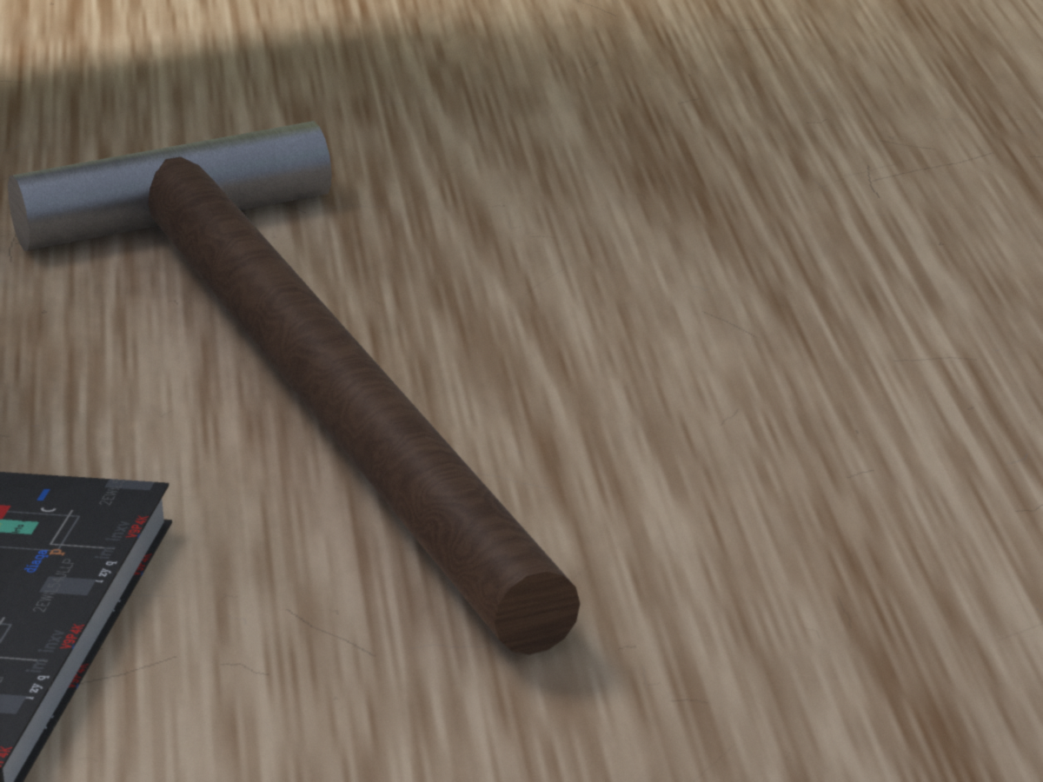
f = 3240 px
the spot at pixel (661, 460) distance from lens (metres): 0.970
measured depth of the hammer at (309, 348) (metres): 0.992
range to the spot at pixel (233, 36) (metres): 1.306
the spot at pixel (216, 142) range from camera (metres): 1.136
